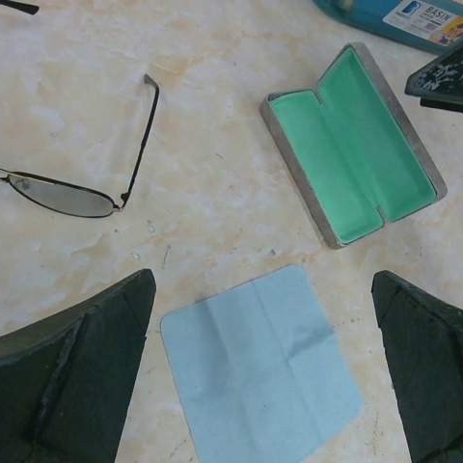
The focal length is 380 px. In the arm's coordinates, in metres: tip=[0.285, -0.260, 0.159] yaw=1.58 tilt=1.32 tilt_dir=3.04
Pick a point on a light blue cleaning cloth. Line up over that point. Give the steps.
Light blue cleaning cloth: at (268, 391)
Spot straight below the gripper: (185, 335)
Error right in the image ≈ 0.067 m
Error up in the image ≈ -0.037 m
Image right, in the arm's axes = (cos(yaw), sin(yaw)) = (cos(1.58), sin(1.58)) = (-0.009, 1.000)
Image up, in the arm's axes = (-sin(yaw), cos(yaw)) = (-1.000, -0.009)
Move = error right × image right + error up × image up = 0.067 × (-0.009, 1.000) + (-0.037) × (-1.000, -0.009) = (0.036, 0.067) m
Goal = tip + move = (0.285, -0.260) + (0.036, 0.067) = (0.321, -0.193) m
Distance to move = √(0.036² + 0.067²) = 0.076 m
Lined up to begin with (within 0.02 m)? 0.076 ≥ 0.02, so no
